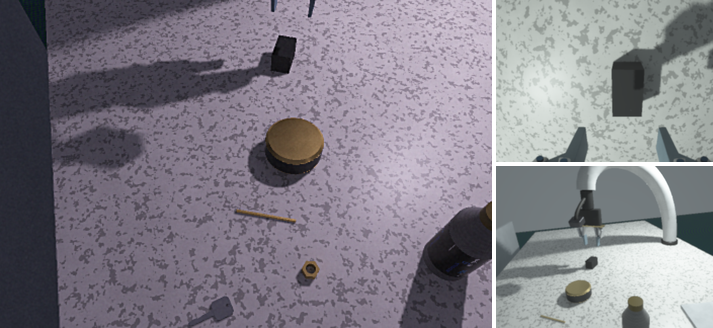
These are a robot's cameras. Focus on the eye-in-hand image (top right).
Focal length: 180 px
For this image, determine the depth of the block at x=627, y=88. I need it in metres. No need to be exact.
0.18

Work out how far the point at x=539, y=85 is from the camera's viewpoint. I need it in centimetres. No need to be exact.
23

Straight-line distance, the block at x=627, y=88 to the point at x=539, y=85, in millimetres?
123

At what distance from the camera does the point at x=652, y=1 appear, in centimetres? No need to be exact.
18

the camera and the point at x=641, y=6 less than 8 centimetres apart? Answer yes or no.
no

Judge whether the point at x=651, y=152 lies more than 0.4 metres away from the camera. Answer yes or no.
no

